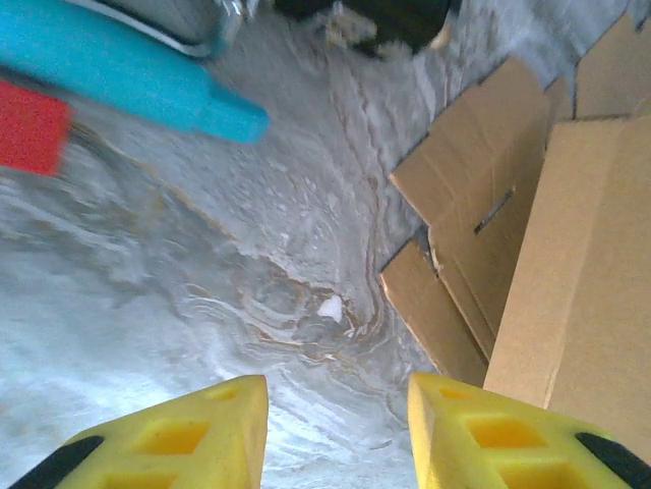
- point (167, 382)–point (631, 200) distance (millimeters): 294
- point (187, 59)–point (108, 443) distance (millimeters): 162
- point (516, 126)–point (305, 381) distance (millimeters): 268
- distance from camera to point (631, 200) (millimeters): 236
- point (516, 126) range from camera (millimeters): 335
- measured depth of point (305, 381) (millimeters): 283
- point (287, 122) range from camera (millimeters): 231
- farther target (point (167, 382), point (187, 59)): point (167, 382)
